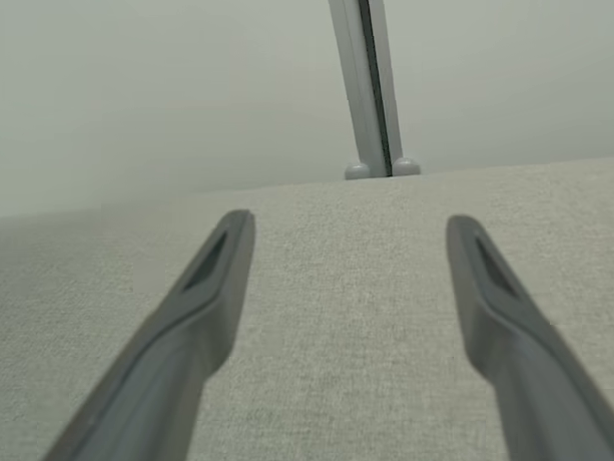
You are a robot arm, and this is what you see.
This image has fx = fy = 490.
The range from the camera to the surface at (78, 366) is 279 mm.
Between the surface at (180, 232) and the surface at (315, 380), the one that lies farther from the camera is the surface at (180, 232).
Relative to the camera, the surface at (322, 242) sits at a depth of 330 mm.
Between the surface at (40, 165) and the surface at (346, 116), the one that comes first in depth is the surface at (346, 116).
